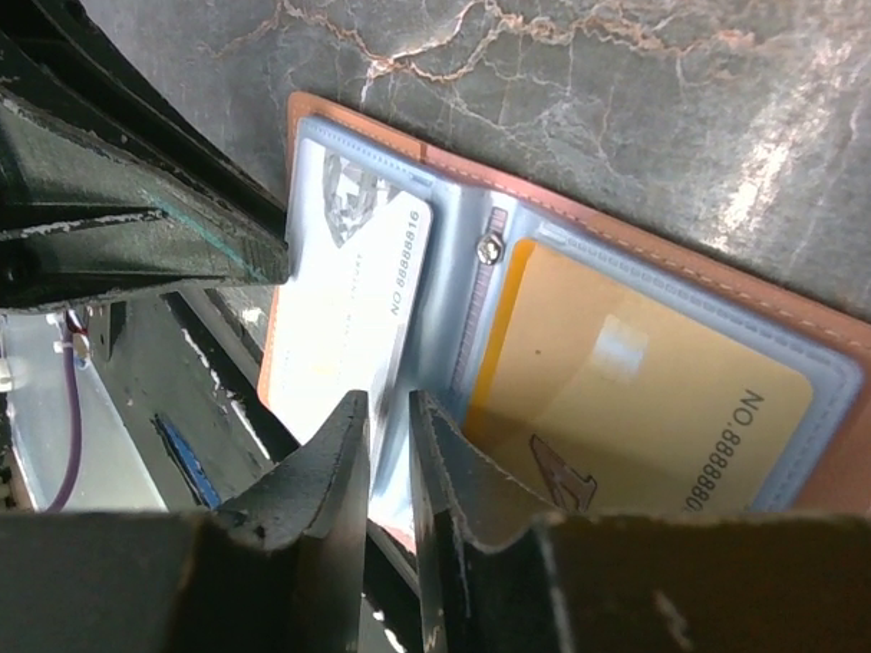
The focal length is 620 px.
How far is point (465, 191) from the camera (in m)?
0.126
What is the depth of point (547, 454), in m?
0.122
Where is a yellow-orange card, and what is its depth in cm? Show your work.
Pixel: (636, 414)
Endpoints: (486, 343), (763, 479)
Apparent size = √((763 - 486)² + (479 - 343)²) = 309 px
Actual size ≈ 5.5 cm
Depth = focal length · actual size / apparent size = 620 · 5.5 / 309 = 11.0 cm
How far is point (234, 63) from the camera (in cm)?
20.3
